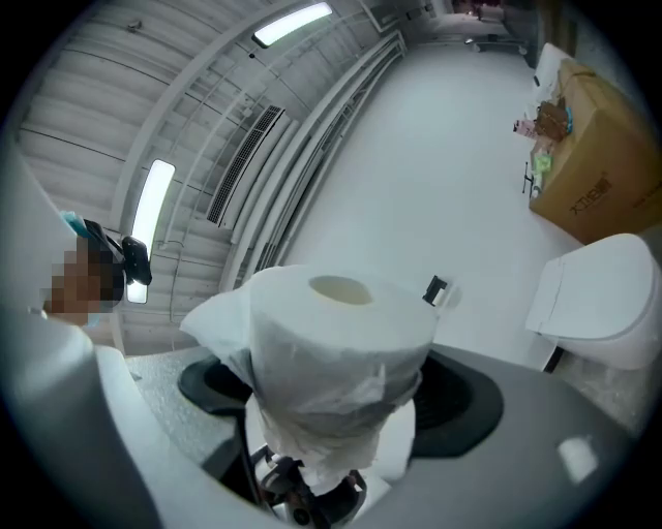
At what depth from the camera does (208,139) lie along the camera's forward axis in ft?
2.980

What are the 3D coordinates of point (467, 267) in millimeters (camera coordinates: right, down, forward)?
(919, 16, 884)

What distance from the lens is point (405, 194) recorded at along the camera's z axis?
1.212m

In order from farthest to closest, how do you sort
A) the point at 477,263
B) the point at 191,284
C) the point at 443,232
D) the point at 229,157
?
the point at 191,284
the point at 229,157
the point at 443,232
the point at 477,263

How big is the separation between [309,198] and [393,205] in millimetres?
985

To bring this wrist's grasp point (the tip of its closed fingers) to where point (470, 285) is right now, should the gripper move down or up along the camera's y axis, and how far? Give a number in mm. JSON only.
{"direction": "down", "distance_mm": 88}

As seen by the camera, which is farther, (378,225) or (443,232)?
(378,225)

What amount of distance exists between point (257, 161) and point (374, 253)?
1486 mm

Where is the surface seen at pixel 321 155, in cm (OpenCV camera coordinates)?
(-15.5, -138.0, 173.0)

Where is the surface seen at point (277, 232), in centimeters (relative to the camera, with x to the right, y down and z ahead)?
(-68.7, -39.3, 184.4)

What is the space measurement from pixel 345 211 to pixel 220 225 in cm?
128.8

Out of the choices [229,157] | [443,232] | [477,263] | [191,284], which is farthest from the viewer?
[191,284]

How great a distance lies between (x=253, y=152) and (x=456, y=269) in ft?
6.521

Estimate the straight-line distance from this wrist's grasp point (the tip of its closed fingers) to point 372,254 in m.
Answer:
1.249

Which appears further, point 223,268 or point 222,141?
point 223,268

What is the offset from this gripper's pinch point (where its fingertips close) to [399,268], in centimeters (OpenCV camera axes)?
(52.0, -2.7, 104.8)

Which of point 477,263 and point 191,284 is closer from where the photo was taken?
point 477,263

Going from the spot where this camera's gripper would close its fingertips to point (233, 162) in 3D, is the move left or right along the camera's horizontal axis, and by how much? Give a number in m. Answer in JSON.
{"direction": "left", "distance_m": 0.971}

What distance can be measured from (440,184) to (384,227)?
23.80 inches

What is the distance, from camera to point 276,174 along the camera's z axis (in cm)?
140.2

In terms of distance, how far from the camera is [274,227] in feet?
5.838

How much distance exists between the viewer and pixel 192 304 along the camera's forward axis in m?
1.652

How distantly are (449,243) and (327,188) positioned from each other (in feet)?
4.629

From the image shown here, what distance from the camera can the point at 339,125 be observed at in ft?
5.405

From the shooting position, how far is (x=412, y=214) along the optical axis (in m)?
1.162

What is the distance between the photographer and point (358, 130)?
164.9cm

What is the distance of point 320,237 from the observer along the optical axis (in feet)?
5.489
